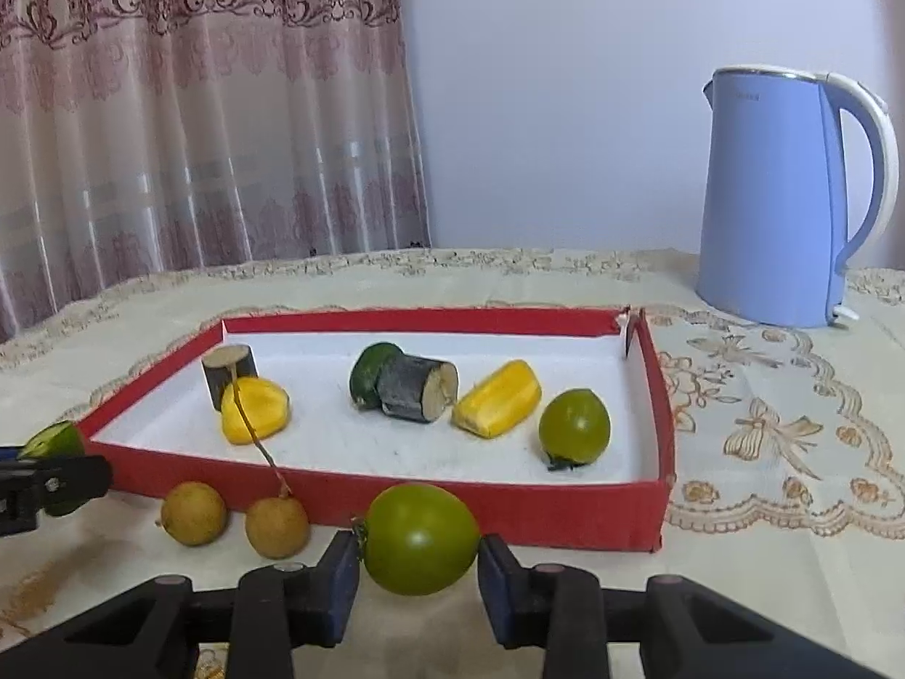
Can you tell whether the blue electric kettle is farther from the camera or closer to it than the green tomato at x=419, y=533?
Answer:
farther
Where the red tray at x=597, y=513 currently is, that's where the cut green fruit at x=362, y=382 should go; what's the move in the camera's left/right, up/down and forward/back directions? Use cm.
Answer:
10.0 cm right, then 5.6 cm down, then 12.2 cm back
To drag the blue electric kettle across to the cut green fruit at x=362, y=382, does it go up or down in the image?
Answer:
down
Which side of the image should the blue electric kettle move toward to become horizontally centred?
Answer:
left
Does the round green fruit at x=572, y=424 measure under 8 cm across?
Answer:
yep
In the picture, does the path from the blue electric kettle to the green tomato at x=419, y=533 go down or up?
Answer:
down
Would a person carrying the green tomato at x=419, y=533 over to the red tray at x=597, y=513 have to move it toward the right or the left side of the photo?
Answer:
right
